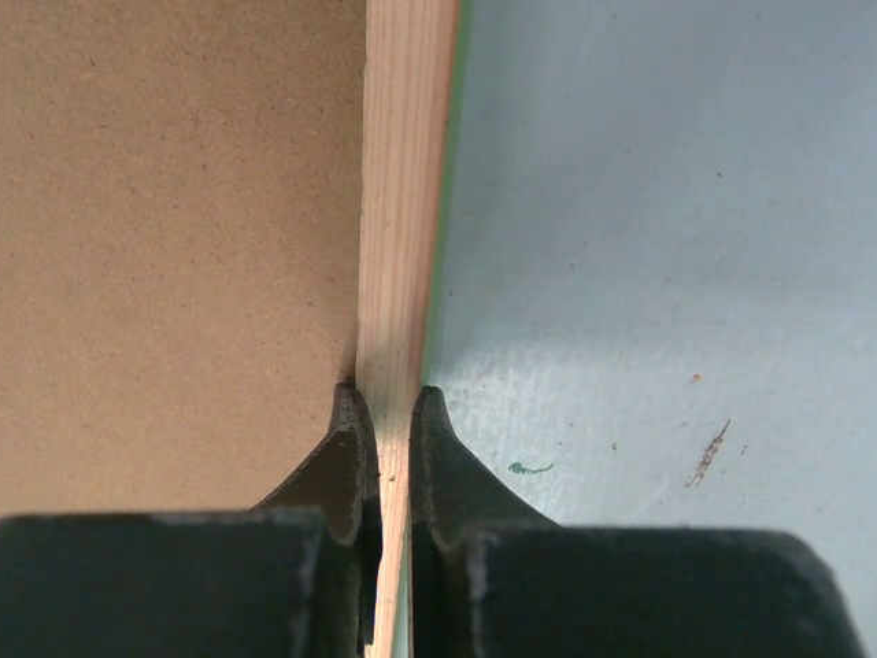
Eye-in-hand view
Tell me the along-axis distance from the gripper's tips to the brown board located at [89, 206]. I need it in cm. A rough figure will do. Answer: 4 cm.
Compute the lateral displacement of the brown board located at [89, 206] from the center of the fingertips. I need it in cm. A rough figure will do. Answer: 8 cm to the left.
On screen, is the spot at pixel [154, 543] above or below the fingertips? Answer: Below.
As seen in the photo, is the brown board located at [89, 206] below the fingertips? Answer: No.
